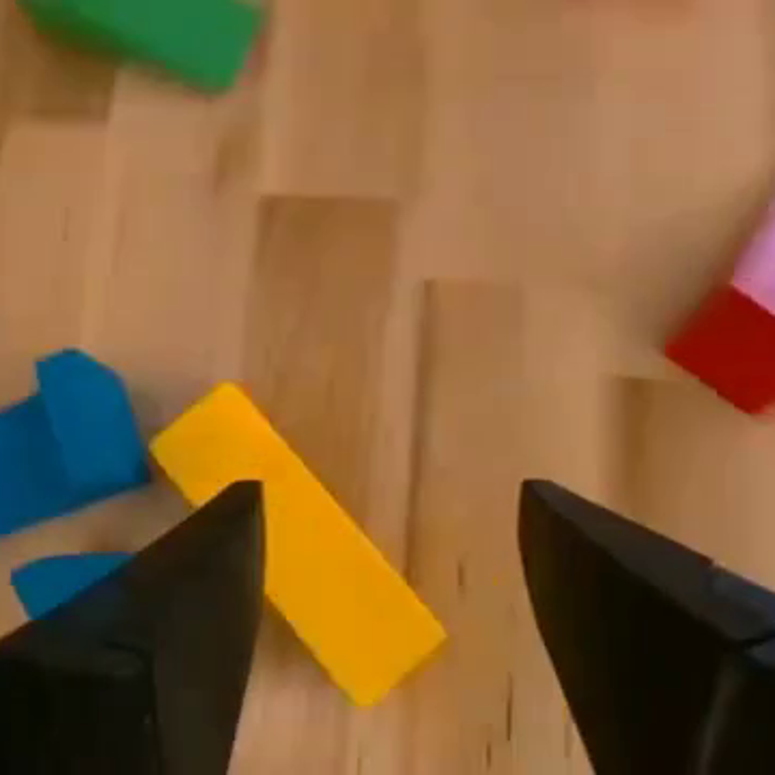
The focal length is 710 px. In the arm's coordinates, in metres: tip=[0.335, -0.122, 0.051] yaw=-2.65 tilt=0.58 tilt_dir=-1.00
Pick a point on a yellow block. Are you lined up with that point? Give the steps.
Yellow block: at (347, 601)
Where the gripper would land: (392, 520)
Gap right in the image ≈ -0.009 m
Gap up in the image ≈ -0.018 m
Image right, in the arm's axes = (cos(yaw), sin(yaw)) = (cos(-2.65), sin(-2.65)) = (-0.882, -0.472)
Image up, in the arm's axes = (-sin(yaw), cos(yaw)) = (0.472, -0.882)
Move = gap right * image right + gap up * image up = -0.009 * (-0.882, -0.472) + (-0.018) * (0.472, -0.882) = (-0.001, 0.020) m
Goal = tip + move = (0.335, -0.122) + (-0.001, 0.020) = (0.334, -0.102) m
Distance to move = sqrt((-0.001)^2 + 0.020^2) = 0.02002 m
Lined up (within 0.02 m)? 0.02002 >= 0.02, so no
